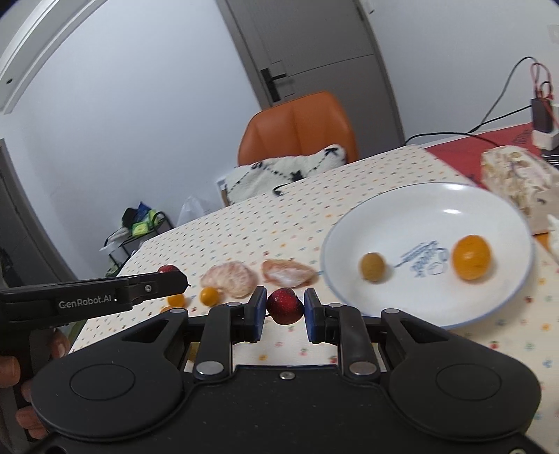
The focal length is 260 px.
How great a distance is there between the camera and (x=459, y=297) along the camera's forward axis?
0.589 ft

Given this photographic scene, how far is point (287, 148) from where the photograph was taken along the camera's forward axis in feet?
3.20

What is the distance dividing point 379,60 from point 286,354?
71.10 inches

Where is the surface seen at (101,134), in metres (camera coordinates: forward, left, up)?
(1.562, 1.461, 0.758)

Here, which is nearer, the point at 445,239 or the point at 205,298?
the point at 445,239

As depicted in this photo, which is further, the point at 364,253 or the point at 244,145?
the point at 244,145

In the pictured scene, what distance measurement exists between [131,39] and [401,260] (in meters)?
2.11

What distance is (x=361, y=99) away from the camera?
1.53m

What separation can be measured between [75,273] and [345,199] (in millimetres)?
3128

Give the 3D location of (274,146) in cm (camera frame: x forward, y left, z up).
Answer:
(98.2, 5.2, 32.7)

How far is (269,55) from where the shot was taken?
1376mm

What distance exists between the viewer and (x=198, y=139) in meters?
1.65

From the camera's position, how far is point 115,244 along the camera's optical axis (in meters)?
1.79

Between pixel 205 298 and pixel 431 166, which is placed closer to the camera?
pixel 205 298

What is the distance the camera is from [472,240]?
18.0 centimetres

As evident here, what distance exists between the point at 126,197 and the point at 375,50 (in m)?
2.16

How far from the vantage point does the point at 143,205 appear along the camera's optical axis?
1.82 m
